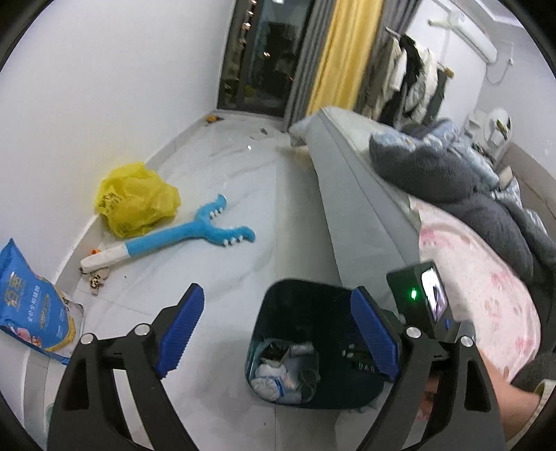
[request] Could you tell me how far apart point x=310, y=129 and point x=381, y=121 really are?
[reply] About 0.985 meters
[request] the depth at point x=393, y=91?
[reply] About 1.344 meters
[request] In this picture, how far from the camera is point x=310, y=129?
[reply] About 1.111 meters
